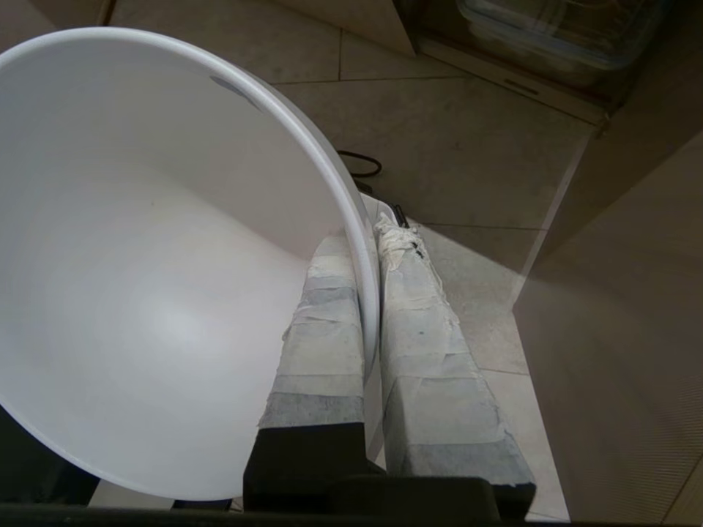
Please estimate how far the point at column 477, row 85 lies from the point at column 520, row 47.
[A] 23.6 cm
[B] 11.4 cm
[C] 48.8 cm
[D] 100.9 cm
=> A
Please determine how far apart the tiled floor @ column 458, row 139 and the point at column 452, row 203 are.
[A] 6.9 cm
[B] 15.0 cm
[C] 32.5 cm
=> B
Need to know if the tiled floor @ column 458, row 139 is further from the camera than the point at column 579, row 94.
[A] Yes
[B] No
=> A
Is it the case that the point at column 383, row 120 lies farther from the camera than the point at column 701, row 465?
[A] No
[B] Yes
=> B
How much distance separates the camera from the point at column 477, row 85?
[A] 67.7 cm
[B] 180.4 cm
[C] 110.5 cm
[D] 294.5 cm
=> C
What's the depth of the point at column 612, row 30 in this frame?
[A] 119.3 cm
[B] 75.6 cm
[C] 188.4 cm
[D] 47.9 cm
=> B
